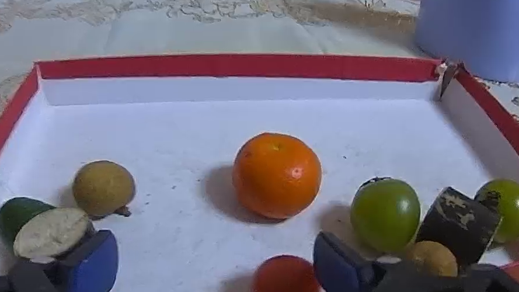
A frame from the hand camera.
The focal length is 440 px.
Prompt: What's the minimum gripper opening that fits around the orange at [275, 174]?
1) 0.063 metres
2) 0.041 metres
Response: 2

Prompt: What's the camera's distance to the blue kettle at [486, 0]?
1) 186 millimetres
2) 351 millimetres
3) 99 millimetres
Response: 2

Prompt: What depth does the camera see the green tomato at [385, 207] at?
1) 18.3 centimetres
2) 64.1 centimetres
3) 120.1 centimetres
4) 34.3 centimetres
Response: 1

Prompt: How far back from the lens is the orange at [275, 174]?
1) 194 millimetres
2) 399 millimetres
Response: 1

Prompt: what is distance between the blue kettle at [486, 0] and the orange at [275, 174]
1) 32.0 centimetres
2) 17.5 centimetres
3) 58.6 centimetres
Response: 1

